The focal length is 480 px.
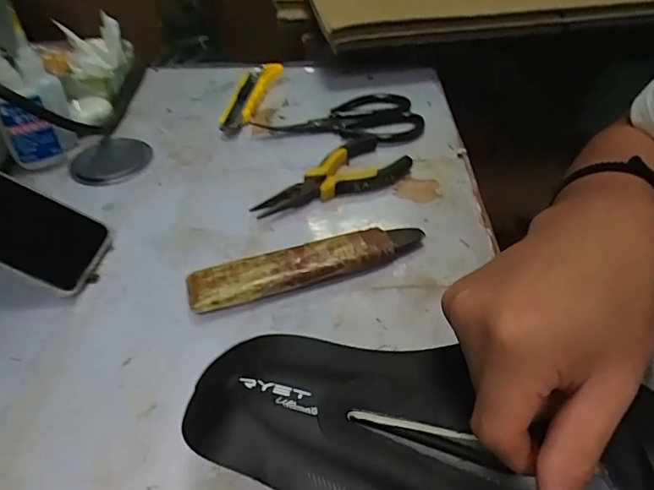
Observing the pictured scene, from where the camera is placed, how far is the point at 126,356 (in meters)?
0.327

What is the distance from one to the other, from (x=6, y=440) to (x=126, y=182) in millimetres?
268

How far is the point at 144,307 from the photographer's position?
0.365 meters

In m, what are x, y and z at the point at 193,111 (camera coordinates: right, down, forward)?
(-0.168, -0.168, 0.601)

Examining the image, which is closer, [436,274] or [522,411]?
[522,411]

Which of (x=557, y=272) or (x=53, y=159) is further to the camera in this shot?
(x=53, y=159)

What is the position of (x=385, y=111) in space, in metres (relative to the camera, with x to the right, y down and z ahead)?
(0.068, -0.155, 0.554)

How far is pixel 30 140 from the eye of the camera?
0.485 meters

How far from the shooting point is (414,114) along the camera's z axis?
54.1 centimetres

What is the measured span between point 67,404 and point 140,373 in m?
0.046

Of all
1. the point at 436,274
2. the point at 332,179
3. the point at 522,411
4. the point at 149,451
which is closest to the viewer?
the point at 522,411

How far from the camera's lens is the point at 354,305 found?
35.3 cm

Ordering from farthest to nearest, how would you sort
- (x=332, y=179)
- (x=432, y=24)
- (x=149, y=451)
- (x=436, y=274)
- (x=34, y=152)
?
(x=432, y=24)
(x=34, y=152)
(x=332, y=179)
(x=436, y=274)
(x=149, y=451)

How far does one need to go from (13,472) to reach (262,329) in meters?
0.165

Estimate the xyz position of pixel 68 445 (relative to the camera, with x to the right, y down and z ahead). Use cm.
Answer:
(-15.4, 12.0, 28.5)

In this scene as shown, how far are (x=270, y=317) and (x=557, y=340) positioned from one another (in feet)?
0.680

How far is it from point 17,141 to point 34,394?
0.292 meters

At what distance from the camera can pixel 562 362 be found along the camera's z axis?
7.32 inches

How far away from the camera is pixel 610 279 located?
0.209m

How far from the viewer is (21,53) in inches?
18.76

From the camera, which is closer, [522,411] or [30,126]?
[522,411]

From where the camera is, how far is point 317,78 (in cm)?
64.2

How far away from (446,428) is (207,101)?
1.720ft
